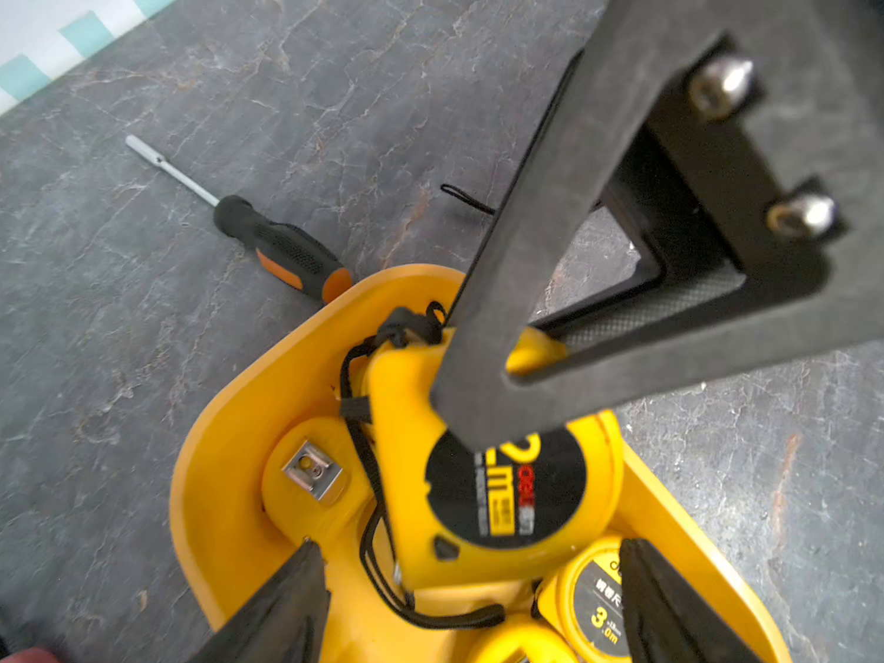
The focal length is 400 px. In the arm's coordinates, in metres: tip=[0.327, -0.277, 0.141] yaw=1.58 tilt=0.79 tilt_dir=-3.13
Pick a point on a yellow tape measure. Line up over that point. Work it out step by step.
Yellow tape measure: pixel (496, 489)
Where the gripper would land: (468, 566)
Offset right in the image ≈ 0.006 m
Offset up in the image ≈ 0.017 m
Image right, in the arm's axes = (cos(yaw), sin(yaw)) = (cos(1.58), sin(1.58)) = (-0.009, 1.000)
Image up, in the arm's axes = (-sin(yaw), cos(yaw)) = (-1.000, -0.009)
Move = offset right × image right + offset up × image up = 0.006 × (-0.009, 1.000) + 0.017 × (-1.000, -0.009) = (-0.017, 0.006) m
Goal = tip + move = (0.327, -0.277) + (-0.017, 0.006) = (0.310, -0.271) m
Length of the move = √((-0.017)² + 0.006²) = 0.018 m
Lined up already (within 0.02 m)? 0.018 < 0.02, so yes
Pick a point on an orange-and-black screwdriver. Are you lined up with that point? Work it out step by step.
Orange-and-black screwdriver: pixel (275, 244)
Where the gripper would land: (468, 566)
Offset right in the image ≈ -0.113 m
Offset up in the image ≈ 0.142 m
Image right, in the arm's axes = (cos(yaw), sin(yaw)) = (cos(1.58), sin(1.58)) = (-0.009, 1.000)
Image up, in the arm's axes = (-sin(yaw), cos(yaw)) = (-1.000, -0.009)
Move = offset right × image right + offset up × image up = -0.113 × (-0.009, 1.000) + 0.142 × (-1.000, -0.009) = (-0.141, -0.114) m
Goal = tip + move = (0.327, -0.277) + (-0.141, -0.114) = (0.186, -0.391) m
Length of the move = √((-0.141)² + (-0.114)²) = 0.181 m
Lined up (within 0.02 m)? 0.181 ≥ 0.02, so no
